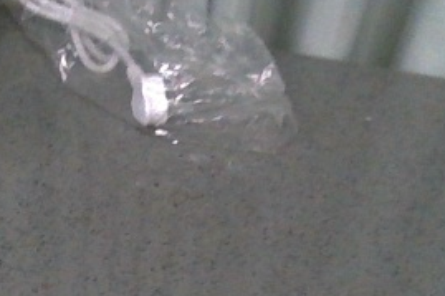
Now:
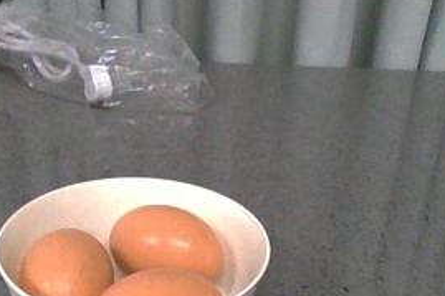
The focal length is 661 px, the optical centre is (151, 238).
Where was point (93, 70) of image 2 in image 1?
[146, 85]
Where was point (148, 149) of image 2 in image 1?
[204, 224]
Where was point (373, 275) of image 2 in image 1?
out of view
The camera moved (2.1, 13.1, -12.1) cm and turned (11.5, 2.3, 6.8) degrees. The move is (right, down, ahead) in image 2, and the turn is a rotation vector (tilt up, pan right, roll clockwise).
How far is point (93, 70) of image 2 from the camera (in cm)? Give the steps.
Same point in image 1: (146, 85)
Lens distortion: small
With the camera's turn undone = (146, 85) rotated by (-11.5, -2.3, -6.8) degrees = (110, 223)
Parallax in y = 223 - 70 = 153 px
Pixels from centre = 223 - 238 = -15 px
Depth = (focal length · move down - pixels from centre · move ahead) / parallax = (661 · 13.1 - (-15) · (-12.1)) / 153 = (8659.1 - 181.5) / 153 = 8477.6 / 153 = 55.4 cm
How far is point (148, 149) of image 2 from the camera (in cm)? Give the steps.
Same point in image 1: (204, 224)
Lens distortion: small
With the camera's turn undone = (204, 224) rotated by (-11.5, -2.3, -6.8) degrees = (184, 353)
Parallax in y = 353 - 149 = 204 px
Pixels from centre = 353 - 238 = 115 px
Depth = (focal length · move down - pixels from centre · move ahead) / parallax = (661 · 13.1 - 115 · (-12.1)) / 204 = (8659.1 - (-1391.5)) / 204 = 10050.6 / 204 = 49.3 cm
